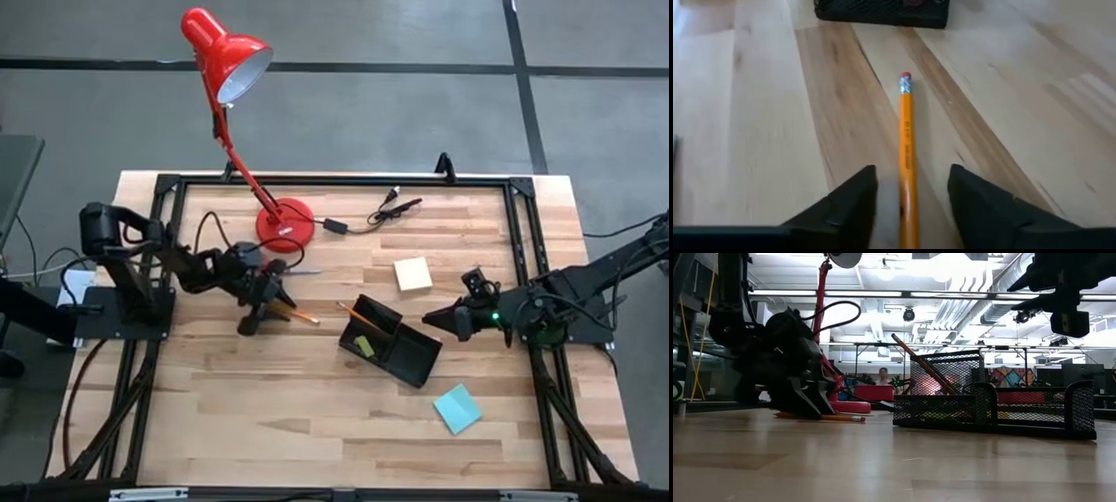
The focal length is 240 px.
how far to strafe and how far to raise or lower to aim at the loose pencil at (x=907, y=150)
Report lengths in cm.
left: 0.4 and up: 1.6
